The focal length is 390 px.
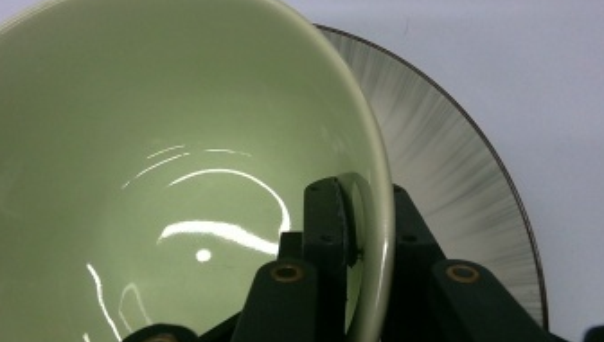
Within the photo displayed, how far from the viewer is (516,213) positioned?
9.6cm

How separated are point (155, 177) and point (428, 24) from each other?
11.5 centimetres

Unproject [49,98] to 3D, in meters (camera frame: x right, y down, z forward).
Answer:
(-0.064, -0.018, 0.103)

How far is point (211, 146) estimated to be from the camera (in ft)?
0.409

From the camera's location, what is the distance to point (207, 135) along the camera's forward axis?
122 mm

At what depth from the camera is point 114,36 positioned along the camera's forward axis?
0.096 meters

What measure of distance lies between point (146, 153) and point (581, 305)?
13.9cm

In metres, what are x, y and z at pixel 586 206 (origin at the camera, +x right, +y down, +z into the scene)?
(0.089, 0.011, 0.117)

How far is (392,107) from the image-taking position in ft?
0.405

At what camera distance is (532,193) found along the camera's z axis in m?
0.122

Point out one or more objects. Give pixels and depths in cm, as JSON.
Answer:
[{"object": "green bowl", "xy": [162, 195], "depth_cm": 12.8}, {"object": "grey plate", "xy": [468, 188], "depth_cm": 10.8}]

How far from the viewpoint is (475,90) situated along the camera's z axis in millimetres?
138

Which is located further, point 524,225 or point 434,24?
point 434,24

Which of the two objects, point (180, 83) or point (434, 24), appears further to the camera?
point (434, 24)

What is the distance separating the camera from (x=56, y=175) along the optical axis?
0.113m

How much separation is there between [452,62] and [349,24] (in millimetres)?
44

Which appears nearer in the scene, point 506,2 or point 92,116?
point 92,116

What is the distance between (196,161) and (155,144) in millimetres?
13
